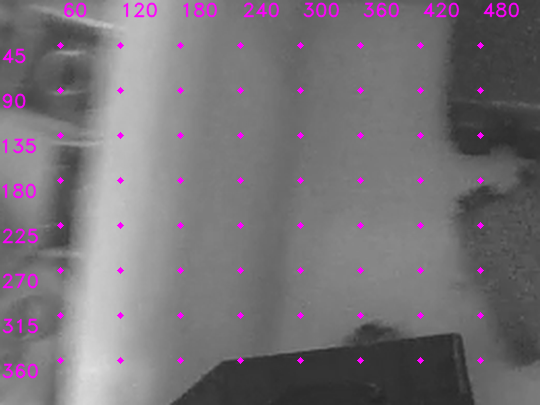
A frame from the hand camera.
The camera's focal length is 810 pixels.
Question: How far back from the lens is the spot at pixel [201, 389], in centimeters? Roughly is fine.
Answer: 9 centimetres.

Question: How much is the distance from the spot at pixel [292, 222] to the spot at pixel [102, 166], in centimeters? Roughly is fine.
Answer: 8 centimetres.

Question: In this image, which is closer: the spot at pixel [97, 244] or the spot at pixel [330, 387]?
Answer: The spot at pixel [330, 387].

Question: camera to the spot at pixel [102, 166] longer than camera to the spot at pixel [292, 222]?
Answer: No.

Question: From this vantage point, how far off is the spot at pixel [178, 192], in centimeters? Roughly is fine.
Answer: 16 centimetres.

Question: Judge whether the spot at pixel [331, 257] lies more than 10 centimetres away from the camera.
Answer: Yes.

